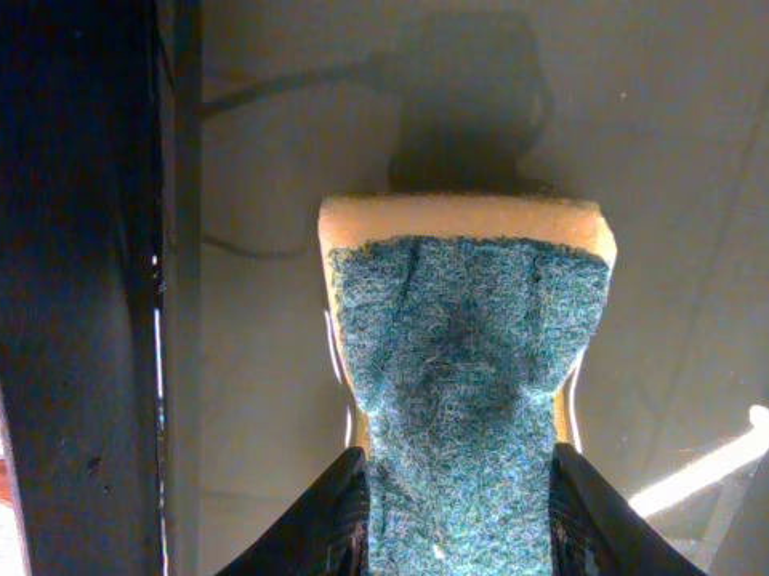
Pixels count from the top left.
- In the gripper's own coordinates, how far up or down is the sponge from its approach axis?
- 35 mm up
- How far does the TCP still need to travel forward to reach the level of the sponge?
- around 11 mm
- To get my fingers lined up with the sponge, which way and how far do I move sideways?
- 2 mm right
